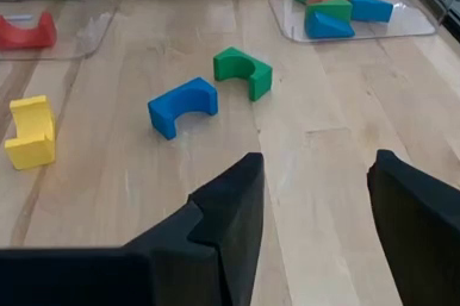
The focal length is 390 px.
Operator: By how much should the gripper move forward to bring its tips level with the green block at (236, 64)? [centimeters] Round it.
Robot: 32cm
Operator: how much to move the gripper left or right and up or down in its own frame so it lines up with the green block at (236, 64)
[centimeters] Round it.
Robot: 6cm to the left, 6cm down
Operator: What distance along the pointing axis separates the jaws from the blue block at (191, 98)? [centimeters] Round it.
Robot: 26cm
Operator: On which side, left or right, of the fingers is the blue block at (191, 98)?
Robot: Left
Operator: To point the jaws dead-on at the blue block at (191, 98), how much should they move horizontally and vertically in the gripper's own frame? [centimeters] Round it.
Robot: 10cm to the left, 8cm down
